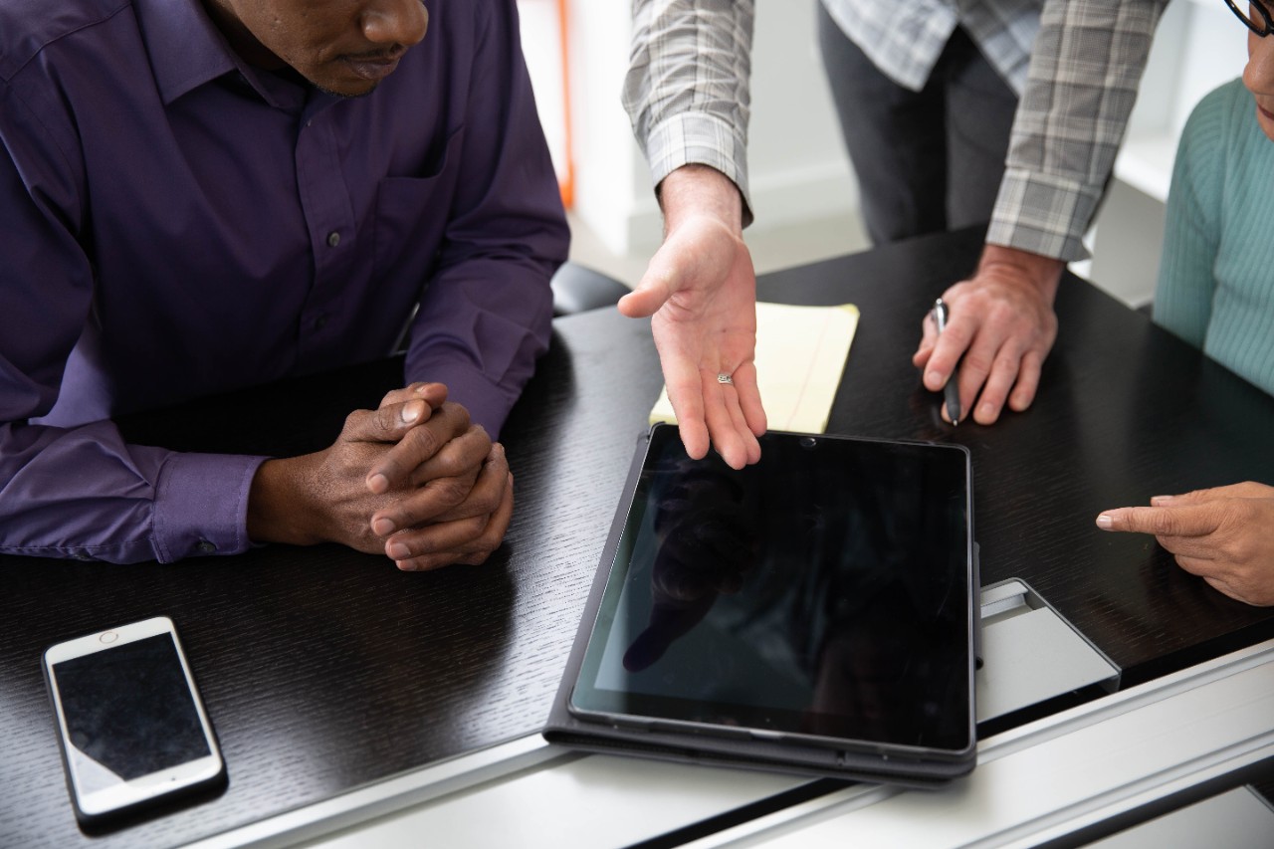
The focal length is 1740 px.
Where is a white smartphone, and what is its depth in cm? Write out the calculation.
Pixel: (128, 721)
Edges: (106, 631), (149, 802)
Size in pixels = sqrt((149 - 106)^2 + (802 - 631)^2) = 176 px
Actual size: about 10.0 cm
Distance = focal length * actual size / size in pixels = 1740 * 10.0 / 176 = 98.9 cm
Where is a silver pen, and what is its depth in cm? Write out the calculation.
Pixel: (955, 373)
Edges: (938, 299), (955, 423)
Size in pixels = sqrt((955 - 938)^2 + (423 - 299)^2) = 125 px
Actual size: about 9.2 cm
Distance = focal length * actual size / size in pixels = 1740 * 9.2 / 125 = 128.1 cm
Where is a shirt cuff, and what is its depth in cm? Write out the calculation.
Pixel: (203, 505)
Edges: (167, 562), (235, 454)
Size in pixels = sqrt((235 - 167)^2 + (562 - 454)^2) = 128 px
Actual size: about 8.2 cm
Distance = focal length * actual size / size in pixels = 1740 * 8.2 / 128 = 111.5 cm
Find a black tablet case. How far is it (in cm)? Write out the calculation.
Pixel: (723, 743)
Edges: (569, 659), (971, 770)
Size in pixels = sqrt((971 - 569)^2 + (770 - 659)^2) = 417 px
Actual size: about 22.9 cm
Distance = focal length * actual size / size in pixels = 1740 * 22.9 / 417 = 95.6 cm
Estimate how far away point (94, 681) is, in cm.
101.2
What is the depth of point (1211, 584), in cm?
108.3
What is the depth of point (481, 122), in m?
1.406
